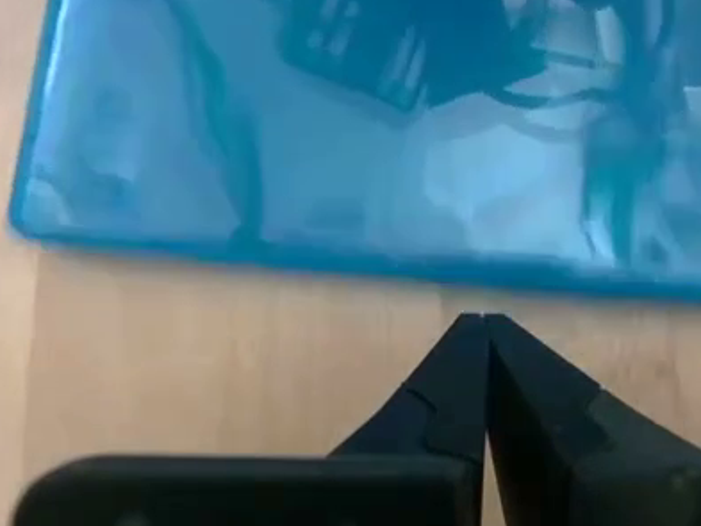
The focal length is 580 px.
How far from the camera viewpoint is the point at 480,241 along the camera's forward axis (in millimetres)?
125

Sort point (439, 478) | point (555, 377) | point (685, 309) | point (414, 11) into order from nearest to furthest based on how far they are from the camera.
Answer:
1. point (439, 478)
2. point (555, 377)
3. point (685, 309)
4. point (414, 11)

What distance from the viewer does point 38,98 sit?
15.0cm

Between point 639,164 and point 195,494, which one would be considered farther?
point 639,164

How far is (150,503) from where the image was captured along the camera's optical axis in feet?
0.11

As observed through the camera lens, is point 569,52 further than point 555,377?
Yes

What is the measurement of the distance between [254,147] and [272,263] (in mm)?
28

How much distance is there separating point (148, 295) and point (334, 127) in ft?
0.19

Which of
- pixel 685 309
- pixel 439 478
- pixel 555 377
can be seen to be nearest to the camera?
pixel 439 478

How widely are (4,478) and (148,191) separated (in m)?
0.07

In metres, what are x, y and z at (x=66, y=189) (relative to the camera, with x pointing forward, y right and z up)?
(0.144, -0.066, 0.017)

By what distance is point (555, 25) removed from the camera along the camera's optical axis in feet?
0.43

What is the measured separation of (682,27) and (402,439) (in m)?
0.12

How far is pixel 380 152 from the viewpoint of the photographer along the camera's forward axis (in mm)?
133

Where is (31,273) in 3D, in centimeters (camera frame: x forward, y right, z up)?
(14.4, -7.4, -0.2)

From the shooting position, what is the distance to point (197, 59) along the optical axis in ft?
0.47

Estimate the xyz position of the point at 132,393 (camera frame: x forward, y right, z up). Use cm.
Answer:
(13.4, -4.7, -2.9)

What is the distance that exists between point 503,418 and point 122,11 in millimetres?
133

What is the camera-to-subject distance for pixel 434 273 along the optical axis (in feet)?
0.42

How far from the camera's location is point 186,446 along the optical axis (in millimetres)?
130

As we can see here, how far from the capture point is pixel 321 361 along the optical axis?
128 mm
